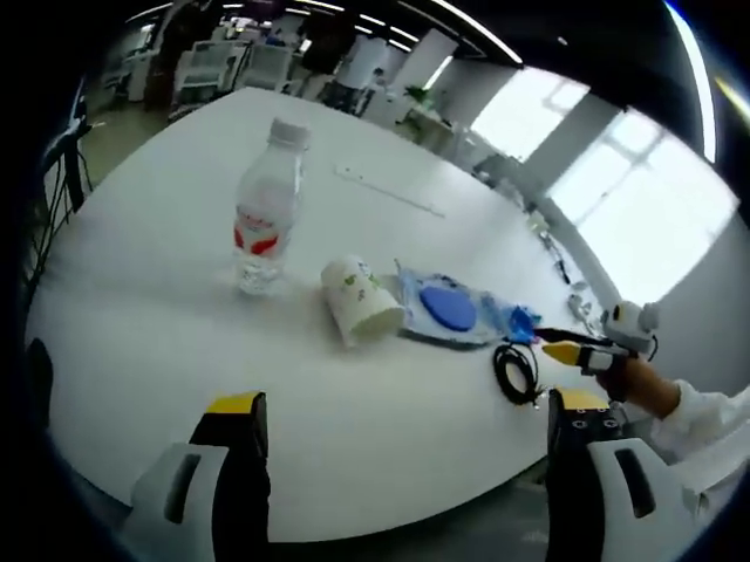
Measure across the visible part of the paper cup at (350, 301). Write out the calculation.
Real size ≈ 5.7 cm
Opposite edges: (330, 310), (383, 287)
Size in pixels = √((383 − 330)² + (310 − 287)²) = 58 px
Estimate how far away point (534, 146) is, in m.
2.569
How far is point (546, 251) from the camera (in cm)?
112.4
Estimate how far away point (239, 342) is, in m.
0.194
